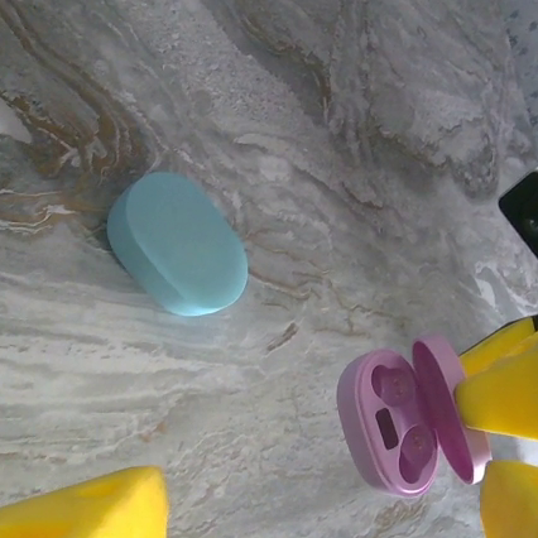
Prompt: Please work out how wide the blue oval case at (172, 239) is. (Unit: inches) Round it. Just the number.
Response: 2

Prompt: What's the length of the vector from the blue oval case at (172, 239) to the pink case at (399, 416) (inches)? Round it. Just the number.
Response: 4

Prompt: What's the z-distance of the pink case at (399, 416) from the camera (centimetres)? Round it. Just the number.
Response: 19

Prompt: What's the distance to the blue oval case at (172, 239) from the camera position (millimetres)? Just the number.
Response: 186

